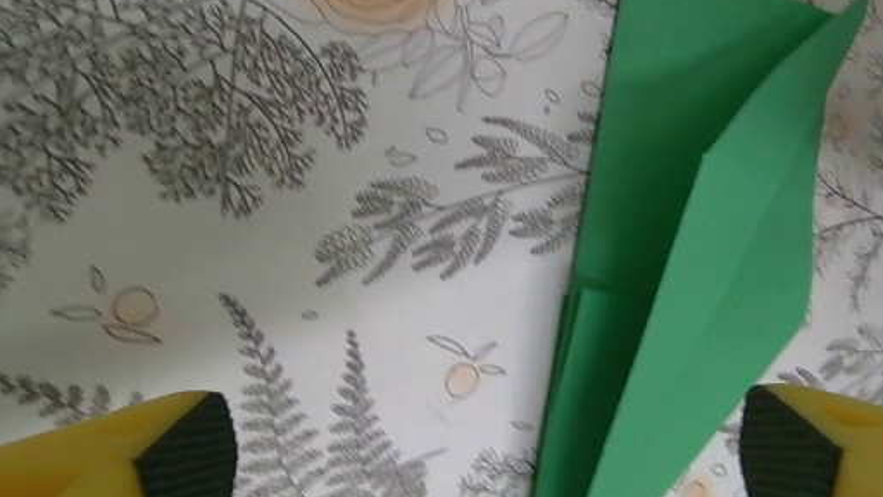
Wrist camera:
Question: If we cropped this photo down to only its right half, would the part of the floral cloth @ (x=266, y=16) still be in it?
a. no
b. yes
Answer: a

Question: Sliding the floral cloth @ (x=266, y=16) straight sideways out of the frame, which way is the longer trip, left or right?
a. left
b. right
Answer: b

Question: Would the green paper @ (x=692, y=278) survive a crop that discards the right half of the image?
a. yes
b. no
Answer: b

